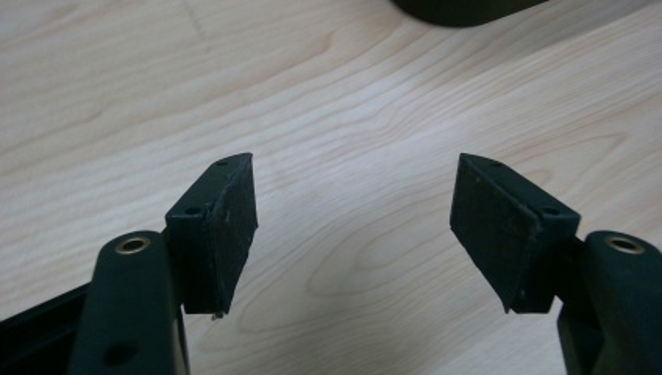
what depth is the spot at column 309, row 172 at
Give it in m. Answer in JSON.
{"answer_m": 0.160}
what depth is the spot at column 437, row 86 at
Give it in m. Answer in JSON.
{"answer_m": 0.184}
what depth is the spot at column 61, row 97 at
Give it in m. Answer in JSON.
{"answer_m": 0.178}
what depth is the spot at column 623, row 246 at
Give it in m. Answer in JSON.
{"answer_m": 0.069}
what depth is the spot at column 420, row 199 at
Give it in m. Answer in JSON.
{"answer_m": 0.154}
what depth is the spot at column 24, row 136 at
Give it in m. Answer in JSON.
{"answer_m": 0.167}
